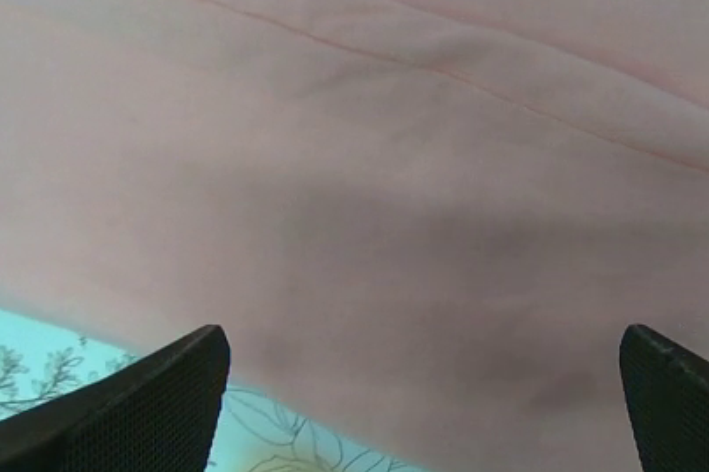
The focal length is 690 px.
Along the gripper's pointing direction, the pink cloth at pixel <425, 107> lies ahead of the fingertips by 2.0 inches.
